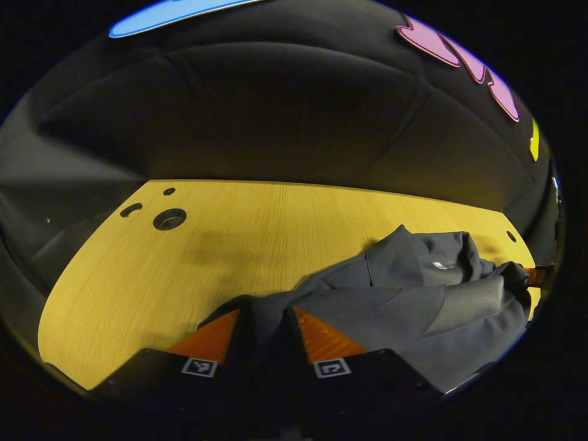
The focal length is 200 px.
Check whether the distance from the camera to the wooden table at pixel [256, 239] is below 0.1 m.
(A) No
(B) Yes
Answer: (A) No
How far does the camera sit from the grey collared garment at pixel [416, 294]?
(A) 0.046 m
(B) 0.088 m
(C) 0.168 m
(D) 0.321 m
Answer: (C) 0.168 m
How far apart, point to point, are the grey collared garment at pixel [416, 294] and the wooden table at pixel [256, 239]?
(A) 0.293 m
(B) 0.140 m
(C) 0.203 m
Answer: (C) 0.203 m
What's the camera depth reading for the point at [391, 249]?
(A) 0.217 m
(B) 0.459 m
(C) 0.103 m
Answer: (A) 0.217 m
